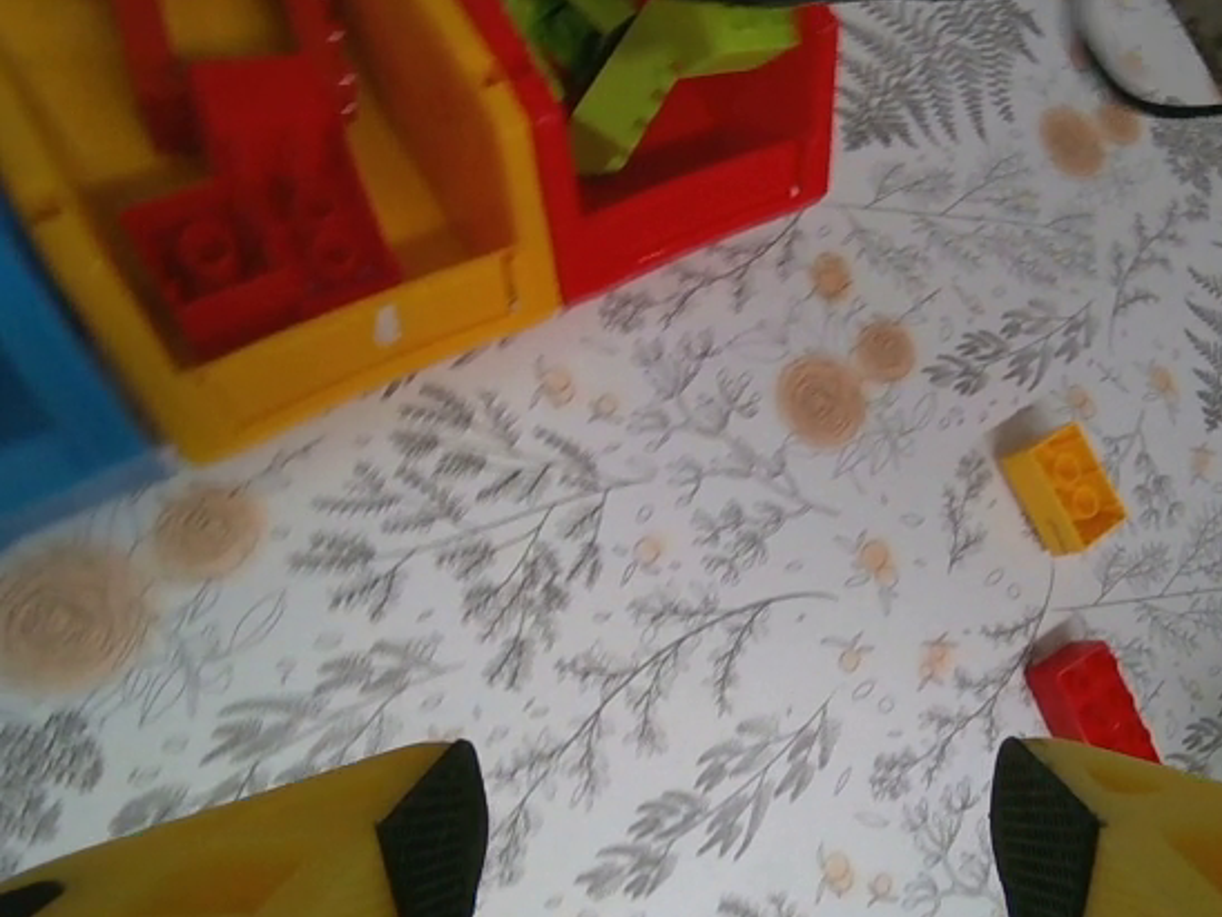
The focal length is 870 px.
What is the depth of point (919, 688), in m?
0.34
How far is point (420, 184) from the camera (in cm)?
30.6
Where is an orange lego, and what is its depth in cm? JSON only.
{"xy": [1067, 496], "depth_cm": 36.8}
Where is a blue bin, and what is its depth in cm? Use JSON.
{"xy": [72, 445], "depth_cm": 20.0}
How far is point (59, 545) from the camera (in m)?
0.25
